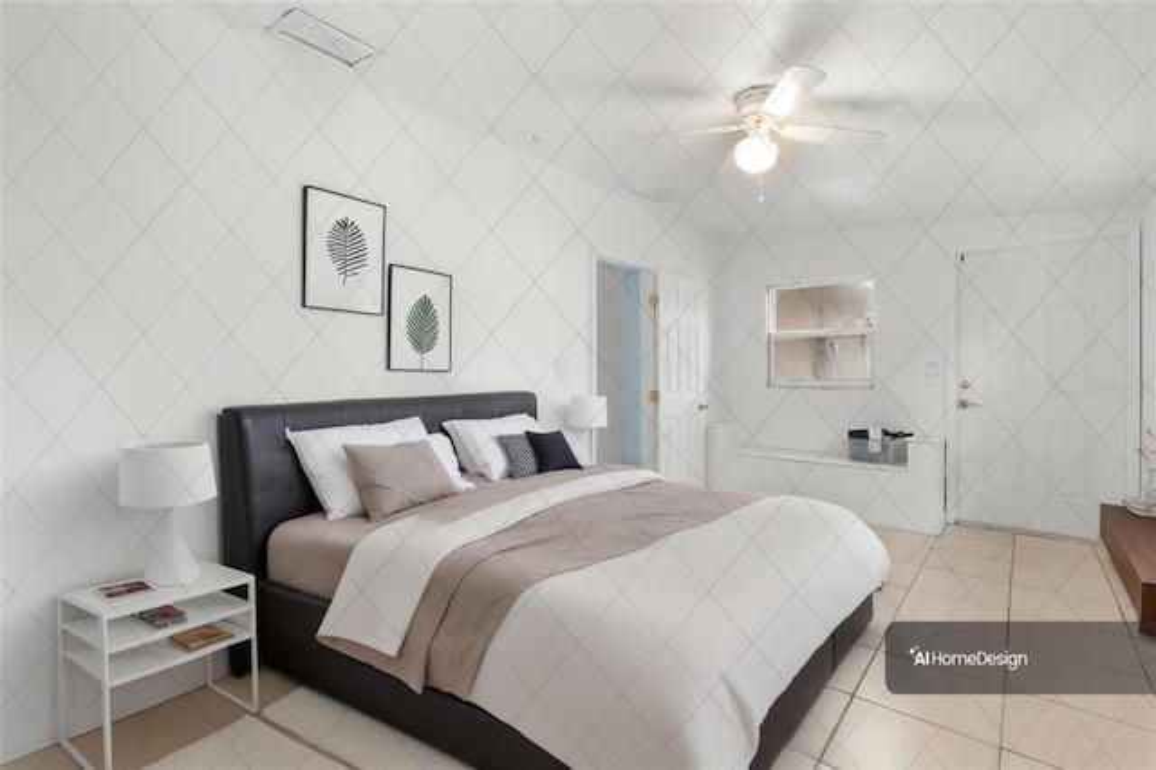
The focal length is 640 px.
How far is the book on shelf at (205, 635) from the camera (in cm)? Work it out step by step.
Endpoints: (174, 645), (226, 629)
Physical size ≈ 18.2 cm
Size in pixels = √((226 − 174)² + (645 − 629)²) = 54 px
Distance = focal length × physical size ÷ size in pixels = 640 × 18.2 ÷ 54 = 215.7 cm
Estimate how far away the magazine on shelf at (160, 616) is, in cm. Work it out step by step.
Endpoints: (140, 621), (183, 610)
Physical size ≈ 14.2 cm
Size in pixels = √((183 − 140)² + (621 − 610)²) = 44 px
Distance = focal length × physical size ÷ size in pixels = 640 × 14.2 ÷ 44 = 206.5 cm
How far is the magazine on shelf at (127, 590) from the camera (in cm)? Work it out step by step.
Endpoints: (99, 593), (148, 584)
Physical size ≈ 15.9 cm
Size in pixels = √((148 − 99)² + (593 − 584)²) = 50 px
Distance = focal length × physical size ÷ size in pixels = 640 × 15.9 ÷ 50 = 203.5 cm
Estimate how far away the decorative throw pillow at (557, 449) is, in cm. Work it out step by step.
Endpoints: (526, 432), (582, 468)
Physical size ≈ 35.5 cm
Size in pixels = √((582 − 526)² + (468 − 432)²) = 67 px
Distance = focal length × physical size ÷ size in pixels = 640 × 35.5 ÷ 67 = 339.1 cm
